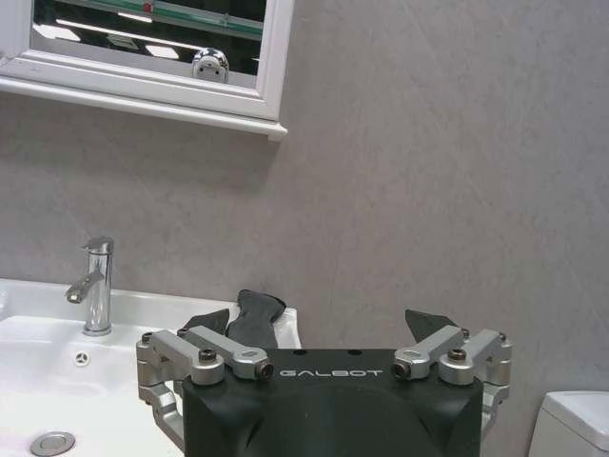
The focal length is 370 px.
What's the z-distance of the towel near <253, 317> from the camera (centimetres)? Approximately 75.6 centimetres.
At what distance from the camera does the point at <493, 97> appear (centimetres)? Approximately 84.6 centimetres.
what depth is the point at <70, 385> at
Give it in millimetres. Approximately 664 millimetres.
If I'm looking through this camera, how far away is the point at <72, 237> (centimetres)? Approximately 76.7 centimetres.
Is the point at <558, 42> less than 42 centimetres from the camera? No.
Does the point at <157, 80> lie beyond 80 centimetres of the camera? No.
